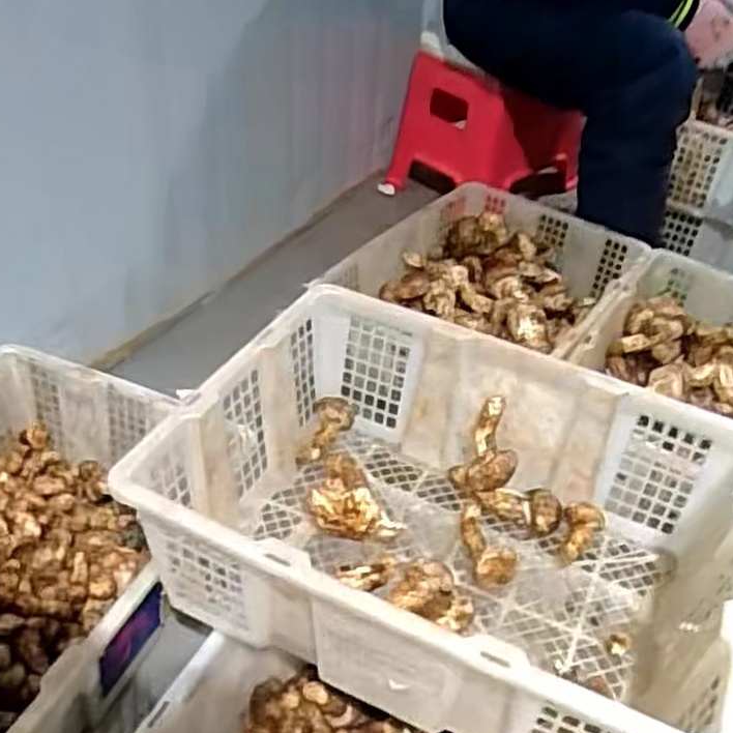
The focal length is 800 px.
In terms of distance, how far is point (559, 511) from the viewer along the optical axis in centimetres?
82.6

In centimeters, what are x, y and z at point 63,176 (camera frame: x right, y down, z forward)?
(-40.7, -25.6, 109.4)

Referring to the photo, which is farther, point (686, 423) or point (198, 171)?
point (198, 171)

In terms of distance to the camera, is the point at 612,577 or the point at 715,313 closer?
the point at 612,577

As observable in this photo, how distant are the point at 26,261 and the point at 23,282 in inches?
1.36

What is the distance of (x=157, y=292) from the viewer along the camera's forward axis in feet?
4.079

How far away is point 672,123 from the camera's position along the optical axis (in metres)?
1.227

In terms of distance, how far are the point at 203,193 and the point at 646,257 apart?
2.434ft

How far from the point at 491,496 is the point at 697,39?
3.059 feet

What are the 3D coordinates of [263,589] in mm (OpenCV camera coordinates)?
(-84, 183, 659)

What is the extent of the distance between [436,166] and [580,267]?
21.36 inches

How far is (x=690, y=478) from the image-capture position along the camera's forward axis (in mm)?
799

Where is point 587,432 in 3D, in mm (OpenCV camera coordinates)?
(227, 67, 809)

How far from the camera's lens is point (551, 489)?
2.796 feet

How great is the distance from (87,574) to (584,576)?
0.514 metres

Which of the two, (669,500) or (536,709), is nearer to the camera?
(536,709)

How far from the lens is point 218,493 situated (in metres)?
0.777

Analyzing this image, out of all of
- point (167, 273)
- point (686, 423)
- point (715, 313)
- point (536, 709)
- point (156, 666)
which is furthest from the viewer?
point (715, 313)

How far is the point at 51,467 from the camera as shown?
39.82 inches

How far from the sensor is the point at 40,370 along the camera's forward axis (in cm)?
103.0

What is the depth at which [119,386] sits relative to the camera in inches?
39.14

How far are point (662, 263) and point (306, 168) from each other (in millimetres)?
643

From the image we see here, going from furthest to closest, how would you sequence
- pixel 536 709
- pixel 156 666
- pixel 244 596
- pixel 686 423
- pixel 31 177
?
pixel 31 177 > pixel 156 666 > pixel 686 423 > pixel 244 596 > pixel 536 709
